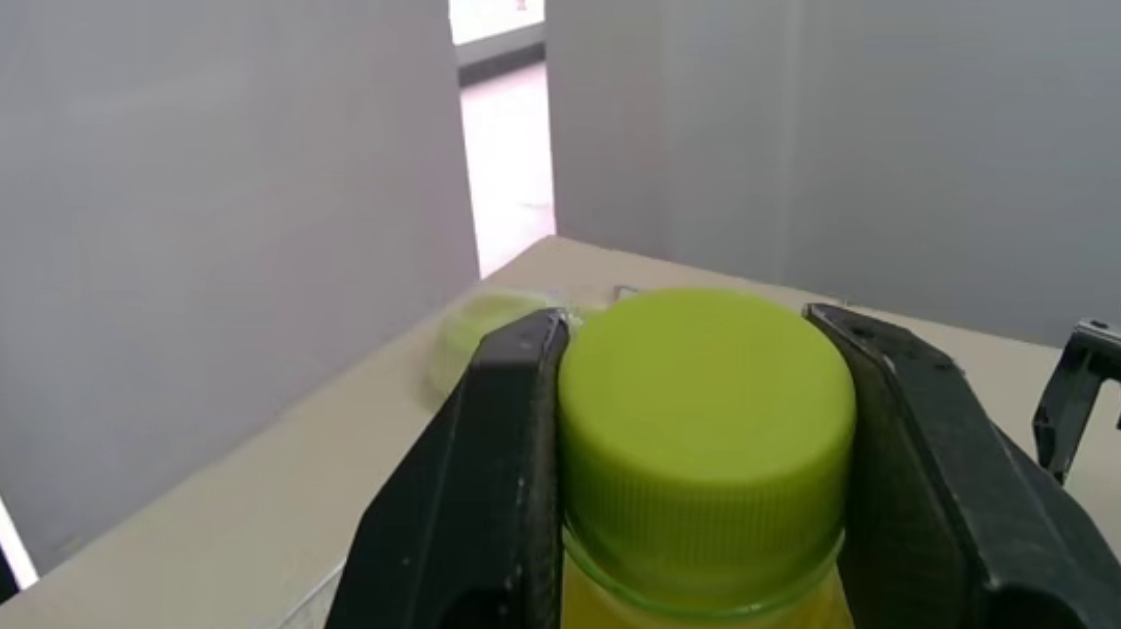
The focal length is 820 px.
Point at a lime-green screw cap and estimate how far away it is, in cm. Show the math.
Location: (706, 401)
Endpoints: (706, 289), (706, 609)
Size in the image = 609 - 289 = 320 px
Real size ≈ 3.4 cm
Distance from the camera = focal length · real size / size in the image = 820 · 3.4 / 320 = 8.7 cm
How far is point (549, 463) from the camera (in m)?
0.075
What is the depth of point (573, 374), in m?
0.082
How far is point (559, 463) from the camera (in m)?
0.082
